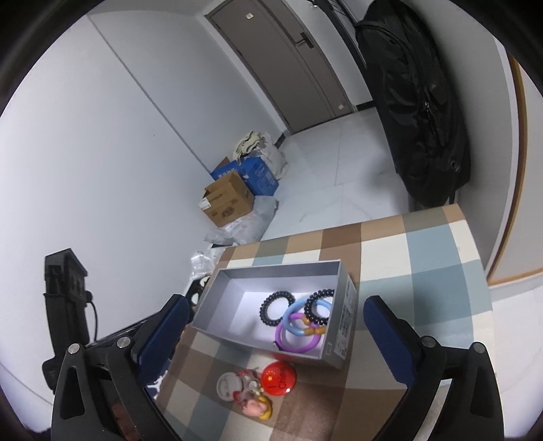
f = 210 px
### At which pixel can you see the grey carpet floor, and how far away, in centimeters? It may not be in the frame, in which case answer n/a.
n/a

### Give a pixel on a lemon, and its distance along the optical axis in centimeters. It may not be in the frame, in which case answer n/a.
n/a

